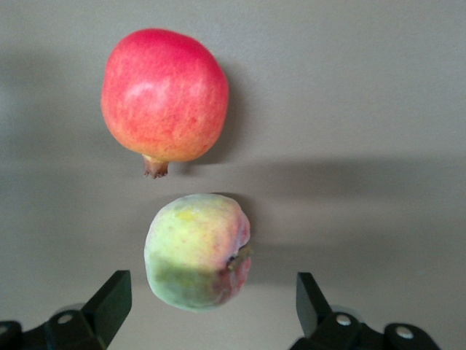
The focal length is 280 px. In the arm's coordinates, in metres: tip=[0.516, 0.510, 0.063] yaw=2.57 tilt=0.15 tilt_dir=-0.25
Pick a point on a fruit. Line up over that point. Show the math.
Fruit: at (164, 101)
Where the gripper would land: (216, 278)
Gap right in the picture ≈ -0.023 m
Gap up in the picture ≈ 0.099 m
Picture right, in the arm's axes = (cos(yaw), sin(yaw)) = (cos(2.57), sin(2.57)) = (-0.841, 0.541)
Picture up, in the arm's axes = (-sin(yaw), cos(yaw)) = (-0.541, -0.841)
Move = gap right · picture right + gap up · picture up = -0.023 · (-0.841, 0.541) + 0.099 · (-0.541, -0.841) = (-0.034, -0.096) m
Goal = tip + move = (0.516, 0.510) + (-0.034, -0.096) = (0.482, 0.414) m
Length of the move = √((-0.034)² + (-0.096)²) = 0.102 m
Lined up already (within 0.02 m)? 0.102 ≥ 0.02, so no
